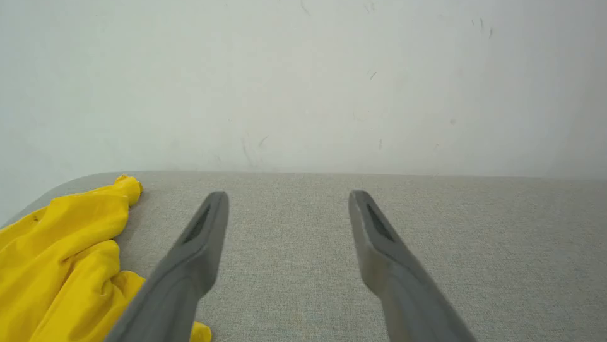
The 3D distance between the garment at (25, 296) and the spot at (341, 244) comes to 268 mm.
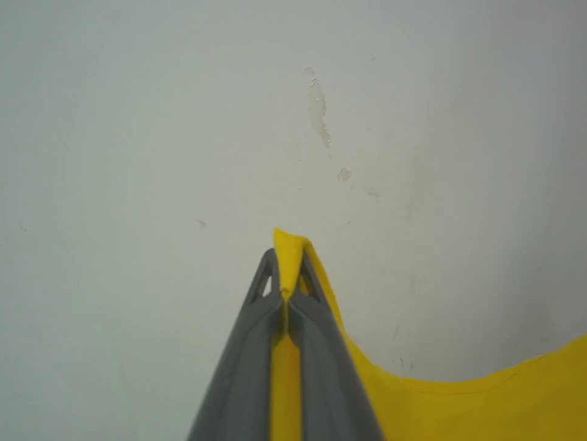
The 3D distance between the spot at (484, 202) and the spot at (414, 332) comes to 217 mm.
